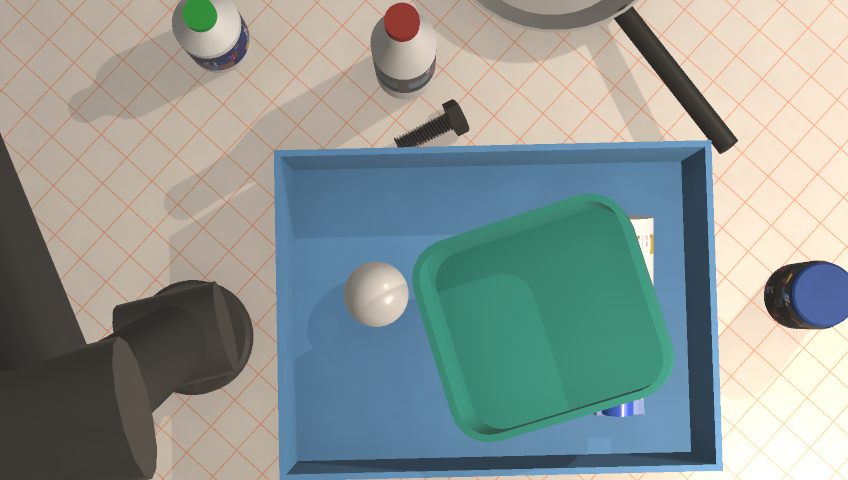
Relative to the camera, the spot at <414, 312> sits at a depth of 4.5 feet.
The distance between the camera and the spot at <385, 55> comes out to 4.0 feet.
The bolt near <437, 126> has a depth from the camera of 4.4 feet.
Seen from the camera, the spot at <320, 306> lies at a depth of 4.5 feet.
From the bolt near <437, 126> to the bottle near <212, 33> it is 0.8 feet.
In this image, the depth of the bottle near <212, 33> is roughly 4.2 feet.
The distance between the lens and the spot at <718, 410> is 4.1 feet.
